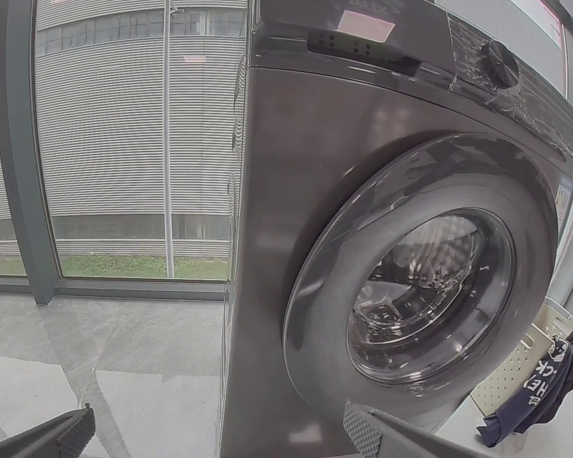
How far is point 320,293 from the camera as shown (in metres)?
0.294

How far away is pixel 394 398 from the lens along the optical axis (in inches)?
16.15

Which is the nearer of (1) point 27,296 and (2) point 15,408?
(2) point 15,408

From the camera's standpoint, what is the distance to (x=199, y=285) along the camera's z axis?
107.6 cm

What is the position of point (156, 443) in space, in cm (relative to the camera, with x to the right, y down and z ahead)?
(-28.1, 50.4, 44.4)

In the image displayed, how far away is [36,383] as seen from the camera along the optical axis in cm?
46.5

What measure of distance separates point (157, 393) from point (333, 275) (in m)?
0.633

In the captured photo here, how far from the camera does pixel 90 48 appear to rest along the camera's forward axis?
0.719m

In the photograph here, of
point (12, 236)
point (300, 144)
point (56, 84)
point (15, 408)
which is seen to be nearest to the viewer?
point (300, 144)

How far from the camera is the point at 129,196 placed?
3.031 ft

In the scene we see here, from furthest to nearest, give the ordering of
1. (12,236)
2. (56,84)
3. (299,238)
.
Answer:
1. (12,236)
2. (56,84)
3. (299,238)

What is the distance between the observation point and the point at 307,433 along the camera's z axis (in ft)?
1.463

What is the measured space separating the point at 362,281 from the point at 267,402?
0.261m

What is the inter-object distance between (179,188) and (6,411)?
3.125 ft

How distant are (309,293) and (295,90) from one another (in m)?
0.205

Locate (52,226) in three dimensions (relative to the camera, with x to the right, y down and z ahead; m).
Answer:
(-0.976, -0.052, 0.857)

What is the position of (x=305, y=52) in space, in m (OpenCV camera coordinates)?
(0.026, -0.167, 0.239)

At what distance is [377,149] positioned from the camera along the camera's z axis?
0.943ft

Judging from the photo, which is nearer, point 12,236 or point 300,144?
point 300,144

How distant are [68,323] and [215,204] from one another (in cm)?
75.2

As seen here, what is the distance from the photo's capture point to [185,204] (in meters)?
0.989

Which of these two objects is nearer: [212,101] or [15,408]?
[15,408]

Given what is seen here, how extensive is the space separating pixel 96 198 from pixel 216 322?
70.1 cm
